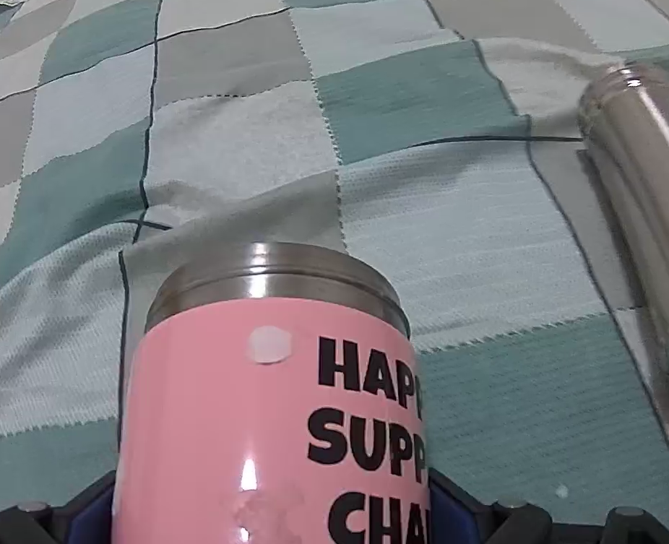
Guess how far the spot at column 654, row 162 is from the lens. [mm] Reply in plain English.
I'd estimate 191 millimeters.
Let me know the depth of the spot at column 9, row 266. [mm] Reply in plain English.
Depth: 244 millimeters.
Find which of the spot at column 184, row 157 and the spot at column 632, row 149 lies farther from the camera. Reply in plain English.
The spot at column 184, row 157 is further away.
